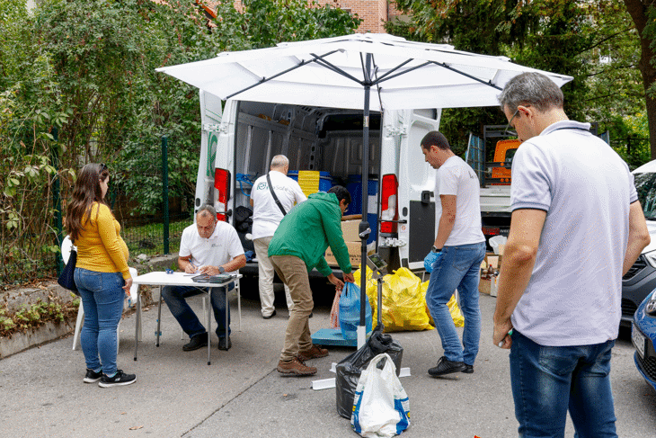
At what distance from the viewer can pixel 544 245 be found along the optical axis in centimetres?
205

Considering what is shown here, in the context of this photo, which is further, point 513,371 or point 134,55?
point 134,55

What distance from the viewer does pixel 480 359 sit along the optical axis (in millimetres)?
5148

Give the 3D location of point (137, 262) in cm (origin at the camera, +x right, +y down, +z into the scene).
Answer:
(-241, 55, 755)

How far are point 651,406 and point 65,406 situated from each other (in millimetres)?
3991

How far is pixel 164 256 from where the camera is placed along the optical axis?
27.3ft

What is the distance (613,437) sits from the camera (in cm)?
222

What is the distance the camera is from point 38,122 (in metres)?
6.14

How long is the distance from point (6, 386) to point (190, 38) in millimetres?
7129

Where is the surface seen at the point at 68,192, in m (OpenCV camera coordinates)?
(-2.89, -0.30, 6.66)

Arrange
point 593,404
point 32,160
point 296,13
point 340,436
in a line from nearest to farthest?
point 593,404
point 340,436
point 32,160
point 296,13

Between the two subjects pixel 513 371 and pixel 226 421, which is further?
pixel 226 421

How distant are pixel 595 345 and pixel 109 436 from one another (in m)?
2.81

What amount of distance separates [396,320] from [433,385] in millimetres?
1503

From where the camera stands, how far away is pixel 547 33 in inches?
583

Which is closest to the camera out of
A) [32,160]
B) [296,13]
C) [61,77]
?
[32,160]

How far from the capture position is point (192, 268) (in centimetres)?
535

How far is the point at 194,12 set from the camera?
10.6 m

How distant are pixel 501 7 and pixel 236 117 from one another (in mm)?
7096

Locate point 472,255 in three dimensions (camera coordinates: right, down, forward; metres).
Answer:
(1.09, 0.28, 4.51)

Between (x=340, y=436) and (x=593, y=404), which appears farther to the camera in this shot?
(x=340, y=436)

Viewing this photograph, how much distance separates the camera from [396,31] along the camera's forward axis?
1609 cm

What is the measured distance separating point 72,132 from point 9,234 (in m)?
1.83
